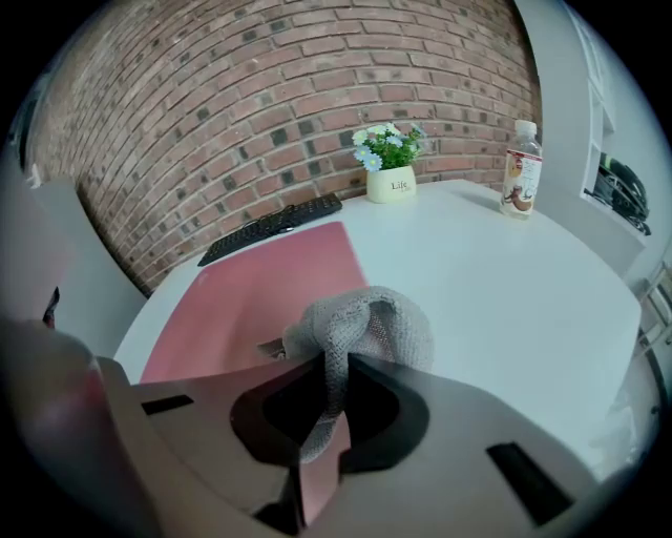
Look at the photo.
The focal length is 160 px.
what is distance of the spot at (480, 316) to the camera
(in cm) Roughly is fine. 11 centimetres
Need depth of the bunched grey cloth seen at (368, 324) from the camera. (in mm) 100 millimetres
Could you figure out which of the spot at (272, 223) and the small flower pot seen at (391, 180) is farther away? The spot at (272, 223)
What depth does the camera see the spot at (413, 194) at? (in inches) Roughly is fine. 14 inches
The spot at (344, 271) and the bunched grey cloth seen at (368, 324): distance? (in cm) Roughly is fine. 11 centimetres
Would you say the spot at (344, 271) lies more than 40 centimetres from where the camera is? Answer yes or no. No
